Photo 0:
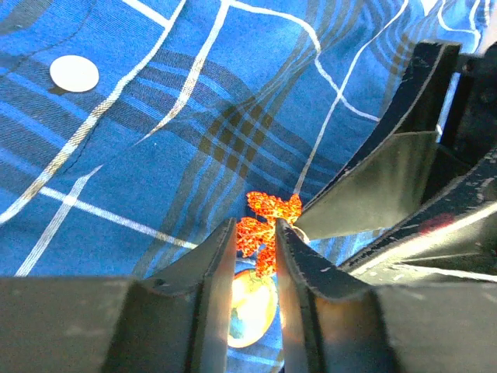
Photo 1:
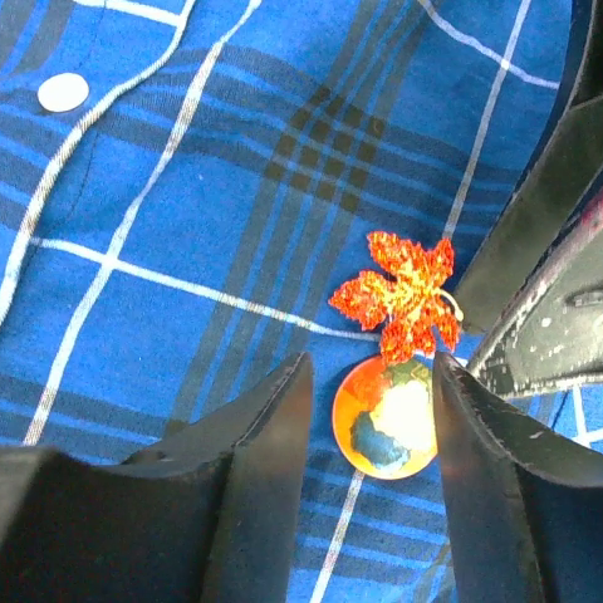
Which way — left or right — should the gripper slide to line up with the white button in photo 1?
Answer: Left
